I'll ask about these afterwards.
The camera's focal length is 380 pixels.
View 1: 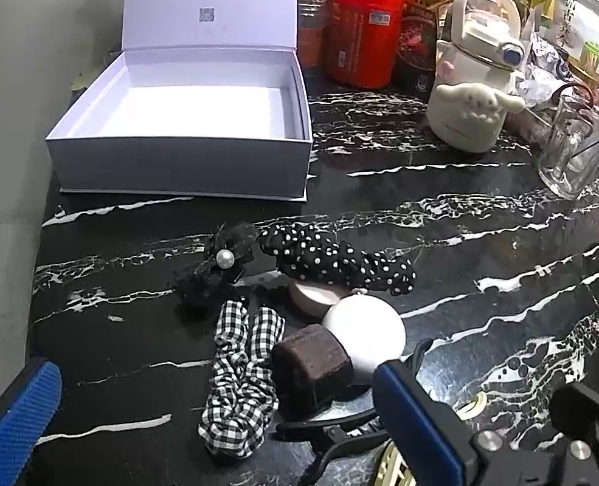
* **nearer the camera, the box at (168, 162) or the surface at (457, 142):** box at (168, 162)
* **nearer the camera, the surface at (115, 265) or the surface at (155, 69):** surface at (115, 265)
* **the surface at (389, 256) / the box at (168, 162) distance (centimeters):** 19.0
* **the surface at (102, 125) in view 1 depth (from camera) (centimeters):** 35.8
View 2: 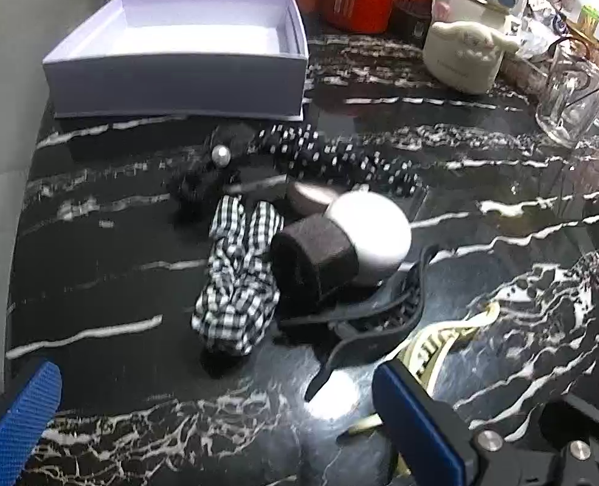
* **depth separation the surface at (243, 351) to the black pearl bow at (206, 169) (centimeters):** 5.0
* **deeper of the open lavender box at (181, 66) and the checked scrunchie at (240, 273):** open lavender box
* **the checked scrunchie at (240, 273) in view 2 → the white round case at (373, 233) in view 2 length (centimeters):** 7.0
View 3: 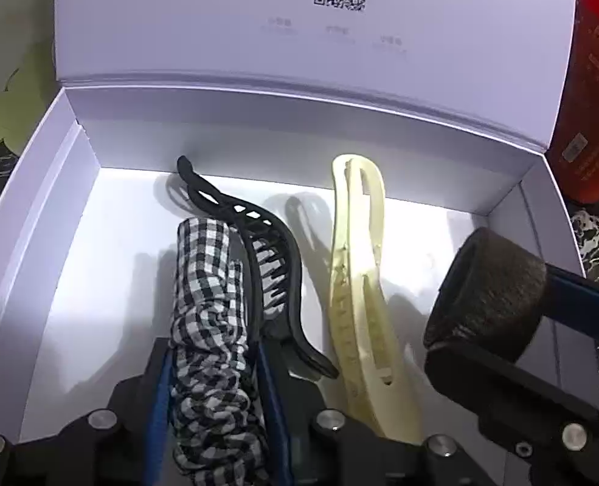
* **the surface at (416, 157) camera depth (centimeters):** 16.1
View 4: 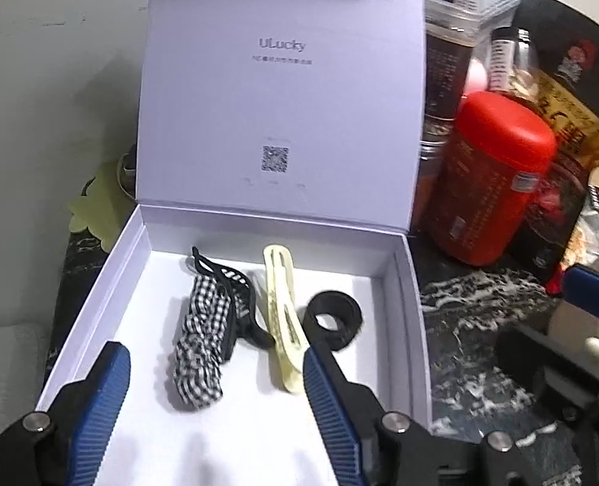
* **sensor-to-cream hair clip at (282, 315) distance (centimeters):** 27.0
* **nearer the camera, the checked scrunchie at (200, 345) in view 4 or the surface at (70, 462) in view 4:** surface at (70, 462) in view 4
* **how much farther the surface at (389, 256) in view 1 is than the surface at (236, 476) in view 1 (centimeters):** 12.3
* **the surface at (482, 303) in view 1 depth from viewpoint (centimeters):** 27.0
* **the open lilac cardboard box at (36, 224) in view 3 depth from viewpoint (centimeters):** 11.7
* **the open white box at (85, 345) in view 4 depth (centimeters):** 21.2
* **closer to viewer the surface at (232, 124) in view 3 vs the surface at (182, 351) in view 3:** surface at (182, 351) in view 3
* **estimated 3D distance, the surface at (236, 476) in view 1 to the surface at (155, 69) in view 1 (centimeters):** 46.2
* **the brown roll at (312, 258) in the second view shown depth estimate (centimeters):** 16.7
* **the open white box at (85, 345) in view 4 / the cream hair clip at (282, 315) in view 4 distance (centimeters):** 14.2
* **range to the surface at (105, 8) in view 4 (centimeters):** 29.4
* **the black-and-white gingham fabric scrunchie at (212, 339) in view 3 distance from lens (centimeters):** 10.0
